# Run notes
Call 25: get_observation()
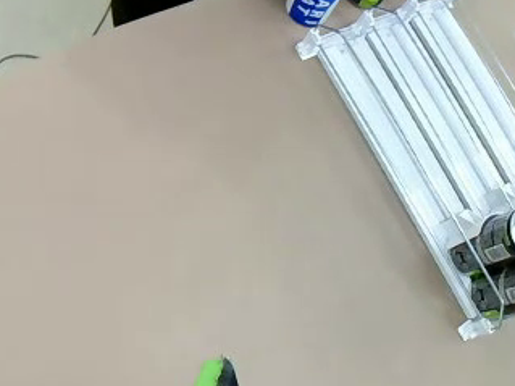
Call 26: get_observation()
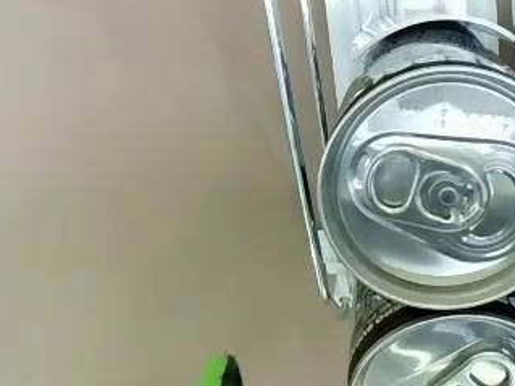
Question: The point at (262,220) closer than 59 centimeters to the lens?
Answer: Yes.

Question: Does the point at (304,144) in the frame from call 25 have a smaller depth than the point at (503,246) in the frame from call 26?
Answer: No.

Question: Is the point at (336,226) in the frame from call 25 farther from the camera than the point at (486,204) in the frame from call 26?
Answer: Yes.

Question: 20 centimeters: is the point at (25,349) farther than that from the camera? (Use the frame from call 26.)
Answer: Yes.

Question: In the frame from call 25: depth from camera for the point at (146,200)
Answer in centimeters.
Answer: 55.7 centimeters.

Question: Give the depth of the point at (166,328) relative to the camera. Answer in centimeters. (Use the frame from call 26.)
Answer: 30.3 centimeters.

